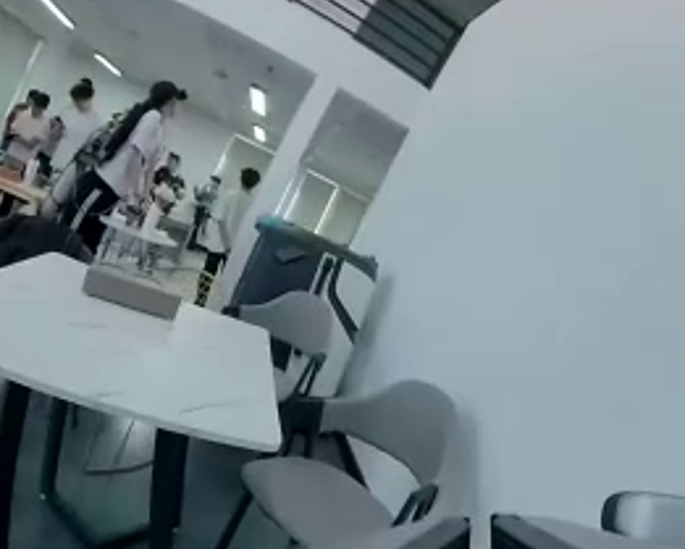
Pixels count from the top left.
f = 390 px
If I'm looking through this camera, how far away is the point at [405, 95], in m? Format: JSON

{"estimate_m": 3.58}

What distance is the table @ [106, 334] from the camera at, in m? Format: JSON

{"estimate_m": 0.81}

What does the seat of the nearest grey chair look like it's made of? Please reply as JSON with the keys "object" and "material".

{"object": "chair seat", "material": "fabric or leather-like upholstery"}

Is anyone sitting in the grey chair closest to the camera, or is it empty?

It's empty

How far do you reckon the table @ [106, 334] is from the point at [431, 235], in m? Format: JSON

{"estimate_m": 1.71}

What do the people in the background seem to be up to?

Standing and working around tables

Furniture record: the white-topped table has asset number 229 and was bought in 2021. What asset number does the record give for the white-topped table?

229

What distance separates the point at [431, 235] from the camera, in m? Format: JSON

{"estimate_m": 2.18}

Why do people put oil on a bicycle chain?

Oil reduces friction and helps keep the chain from wearing out or rusting.

